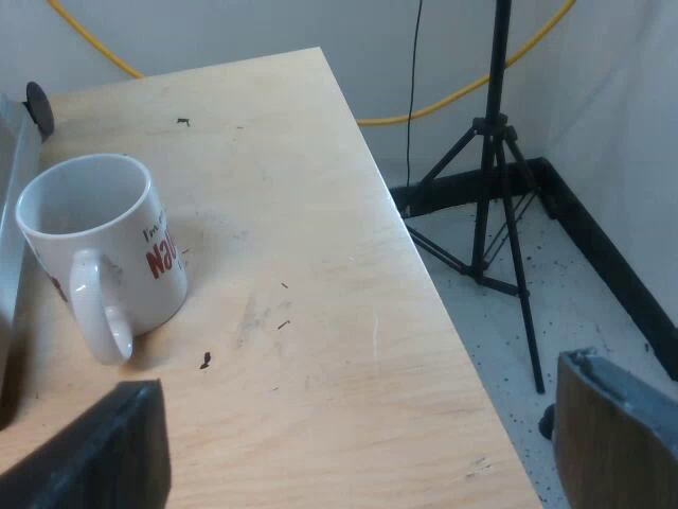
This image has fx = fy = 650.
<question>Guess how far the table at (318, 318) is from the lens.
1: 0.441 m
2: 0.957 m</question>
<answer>1</answer>
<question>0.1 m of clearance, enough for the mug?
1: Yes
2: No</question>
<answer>1</answer>
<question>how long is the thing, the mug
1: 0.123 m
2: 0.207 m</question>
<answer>1</answer>
